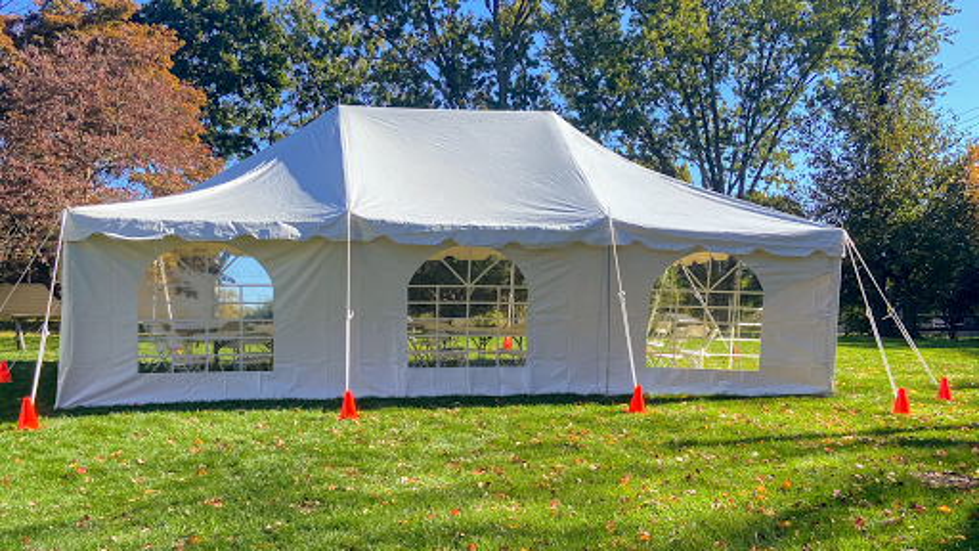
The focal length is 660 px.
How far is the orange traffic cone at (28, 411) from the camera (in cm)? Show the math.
Endpoints: (27, 396), (28, 430)
Real size ≈ 31.7 cm
Size in the image = √((28 − 27)² + (430 − 396)²) = 34 px
Distance = focal length × real size ÷ size in the image = 660 × 31.7 ÷ 34 = 615.4 cm
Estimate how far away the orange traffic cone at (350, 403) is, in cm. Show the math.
Endpoints: (349, 390), (348, 419)
Real size ≈ 29.5 cm
Size in the image = √((349 − 348)² + (419 − 390)²) = 29 px
Distance = focal length × real size ÷ size in the image = 660 × 29.5 ÷ 29 = 671.4 cm
